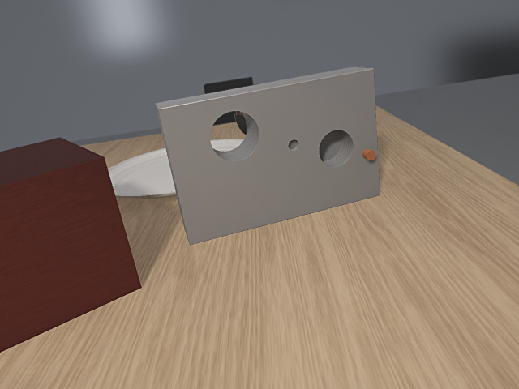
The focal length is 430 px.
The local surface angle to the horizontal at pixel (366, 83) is 90 deg.
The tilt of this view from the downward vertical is 70 deg.
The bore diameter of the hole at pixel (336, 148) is 3 centimeters.
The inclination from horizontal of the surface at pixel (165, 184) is 0 deg.
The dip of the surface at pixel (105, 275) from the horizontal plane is 90 deg.
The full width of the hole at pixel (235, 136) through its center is 4 centimeters.
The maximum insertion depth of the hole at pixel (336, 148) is 2 centimeters.
